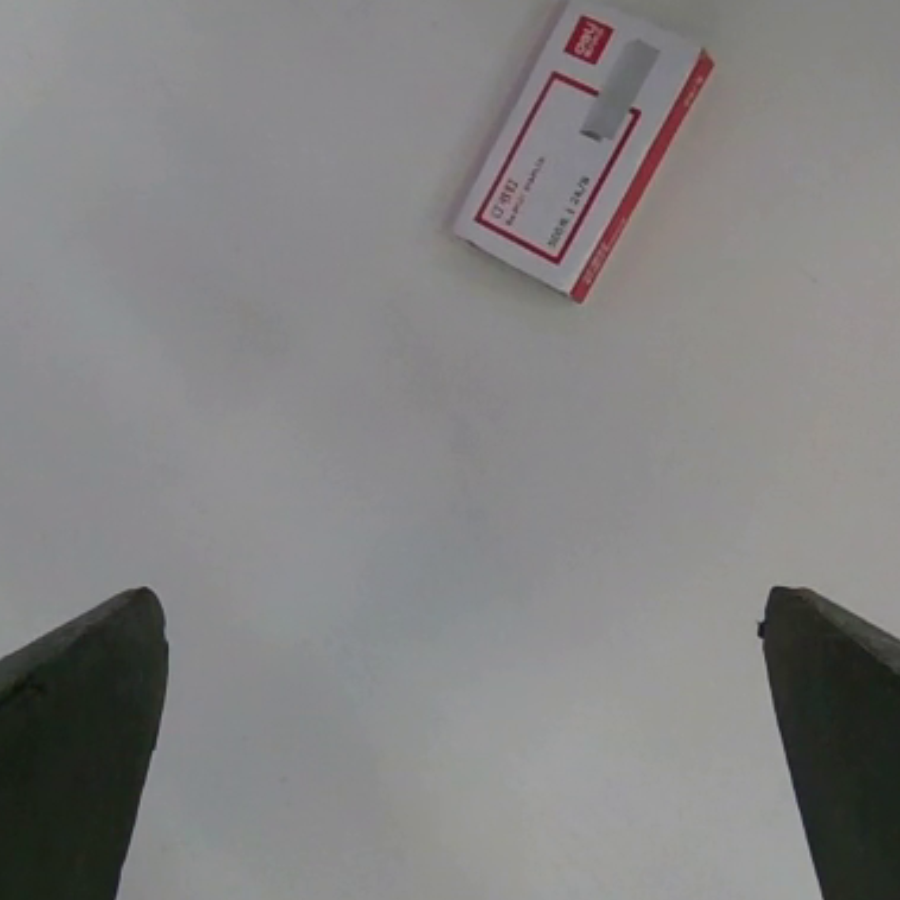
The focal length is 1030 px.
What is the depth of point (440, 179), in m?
0.282
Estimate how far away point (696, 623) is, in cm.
26.3
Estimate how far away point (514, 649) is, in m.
0.278
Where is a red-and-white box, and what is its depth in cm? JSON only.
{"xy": [620, 77], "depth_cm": 25.7}
